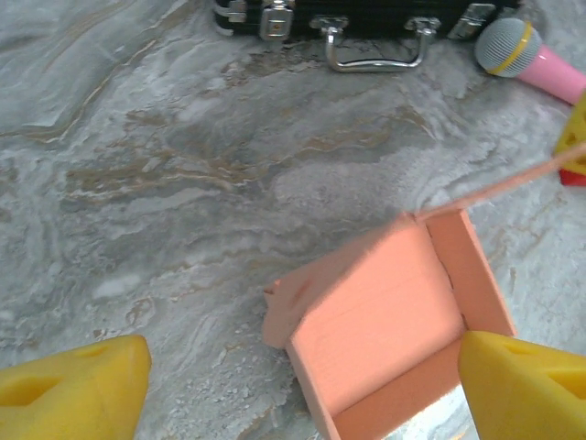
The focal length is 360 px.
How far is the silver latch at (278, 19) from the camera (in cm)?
31.4
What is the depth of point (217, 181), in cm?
29.2
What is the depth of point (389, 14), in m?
0.329
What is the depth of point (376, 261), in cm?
28.2
